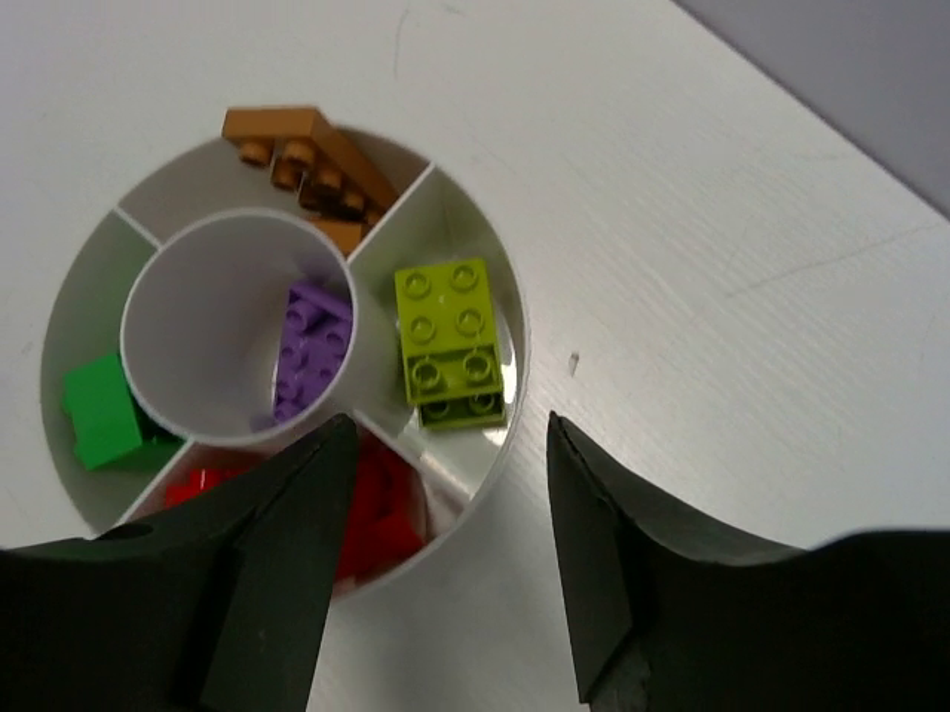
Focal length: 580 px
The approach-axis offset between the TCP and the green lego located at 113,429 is 1.1 centimetres.
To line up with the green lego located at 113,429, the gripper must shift left.
